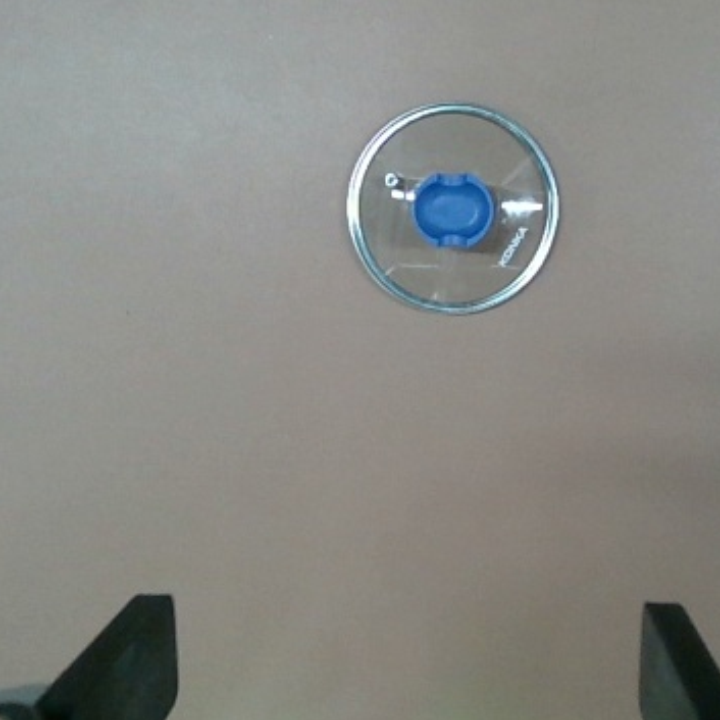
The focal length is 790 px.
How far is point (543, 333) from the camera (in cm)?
67.3
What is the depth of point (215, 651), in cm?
72.8
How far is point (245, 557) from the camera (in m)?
0.711
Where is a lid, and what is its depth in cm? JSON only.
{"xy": [449, 188], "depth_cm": 59.5}
